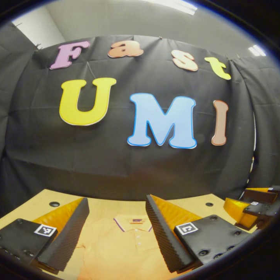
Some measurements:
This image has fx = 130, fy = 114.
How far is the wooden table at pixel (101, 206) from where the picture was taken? About 55.0 cm.
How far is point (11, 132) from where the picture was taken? About 54.8 cm.
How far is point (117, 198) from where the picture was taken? About 64.4 cm.
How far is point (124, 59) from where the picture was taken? About 71.0 cm.
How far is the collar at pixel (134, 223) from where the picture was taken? About 43.5 cm.
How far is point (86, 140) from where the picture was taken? About 63.4 cm.
